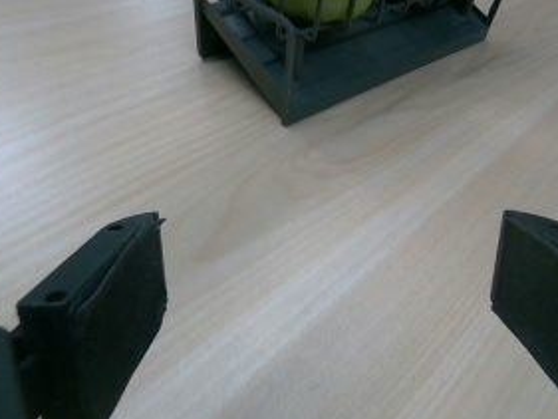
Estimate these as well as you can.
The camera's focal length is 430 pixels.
| distance pixel (235, 404) to pixel (22, 96) (cm) | 21.8 |
| est. distance pixel (4, 126) to pixel (132, 110) (cm) | 6.6 |
| pixel (132, 110) z-depth (cm) | 25.5 |
| depth at pixel (22, 96) (cm) | 25.6 |
